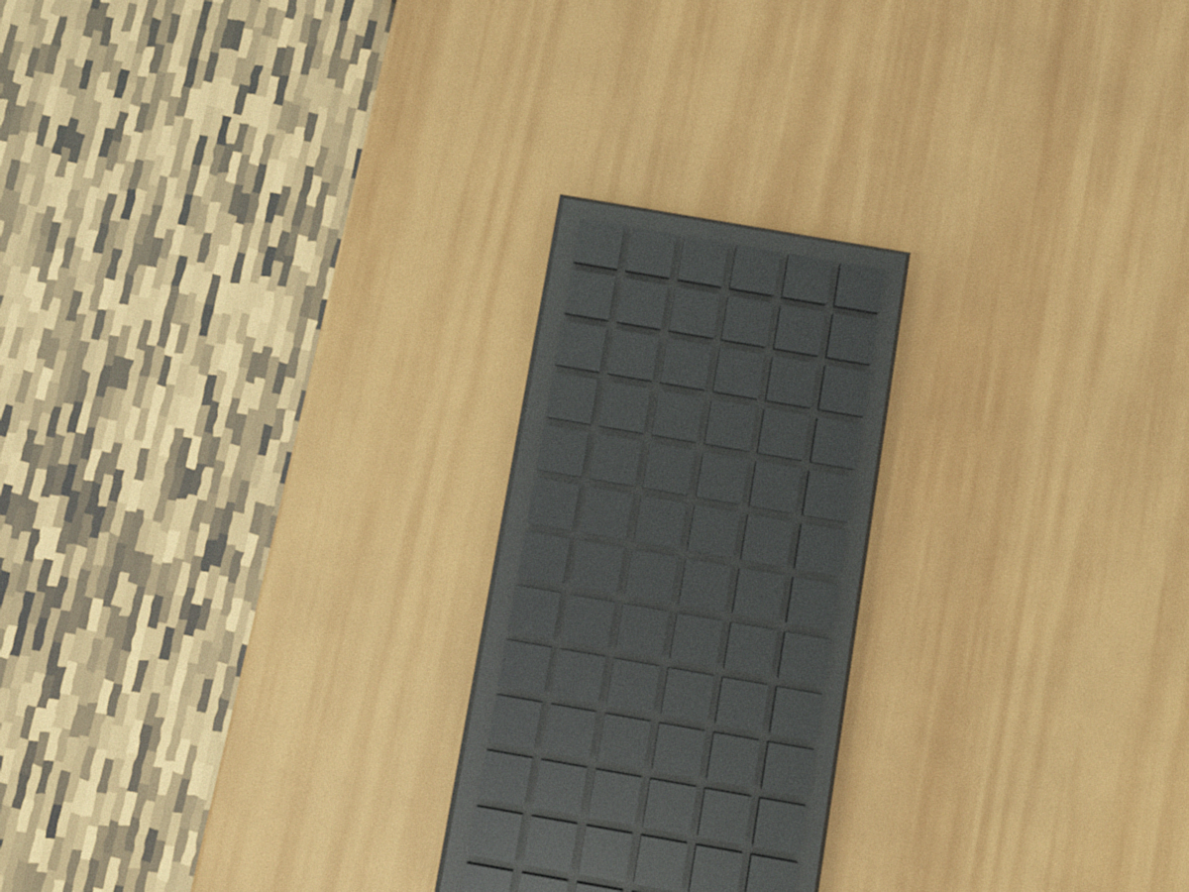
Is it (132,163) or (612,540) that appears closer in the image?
(612,540)

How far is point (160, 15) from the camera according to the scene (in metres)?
1.347

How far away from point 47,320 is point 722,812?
1.253 m

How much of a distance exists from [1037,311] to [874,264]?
6.8cm

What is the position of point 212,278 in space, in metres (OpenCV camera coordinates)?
(-0.496, -0.218, 1.312)

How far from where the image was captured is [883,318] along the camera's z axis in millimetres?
365

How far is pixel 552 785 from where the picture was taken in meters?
0.346

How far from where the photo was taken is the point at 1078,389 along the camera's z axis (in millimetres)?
377

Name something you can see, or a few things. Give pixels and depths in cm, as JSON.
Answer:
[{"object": "keyboard", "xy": [677, 561], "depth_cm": 35.6}]

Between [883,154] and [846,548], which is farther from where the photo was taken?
[883,154]

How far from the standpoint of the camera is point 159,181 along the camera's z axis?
1.325 meters

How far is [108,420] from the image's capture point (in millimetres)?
1294

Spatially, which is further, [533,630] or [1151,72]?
[1151,72]

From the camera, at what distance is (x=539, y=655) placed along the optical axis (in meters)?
0.350

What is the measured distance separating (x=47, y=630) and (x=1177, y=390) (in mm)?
1293

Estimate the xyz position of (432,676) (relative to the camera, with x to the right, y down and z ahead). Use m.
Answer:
(-0.059, 0.083, 0.366)

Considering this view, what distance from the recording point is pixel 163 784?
1.249m

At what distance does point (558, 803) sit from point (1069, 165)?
302mm
